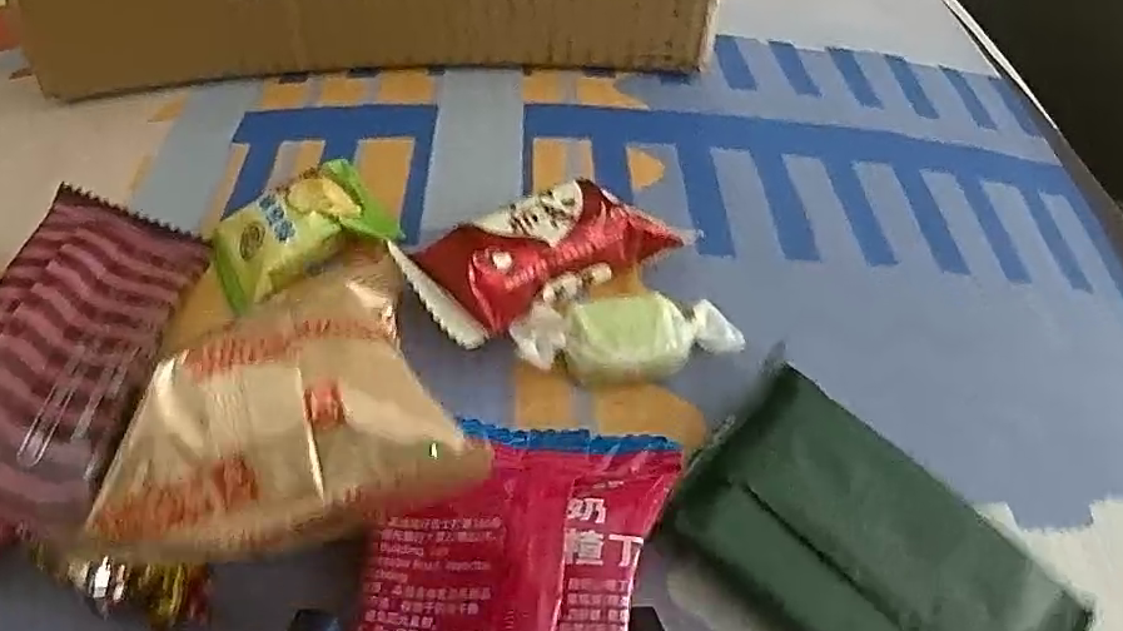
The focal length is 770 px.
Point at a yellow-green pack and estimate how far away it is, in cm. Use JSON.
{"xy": [292, 227], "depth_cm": 17.2}
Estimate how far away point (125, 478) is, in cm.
10.6
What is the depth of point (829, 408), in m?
0.141
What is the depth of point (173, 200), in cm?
20.1
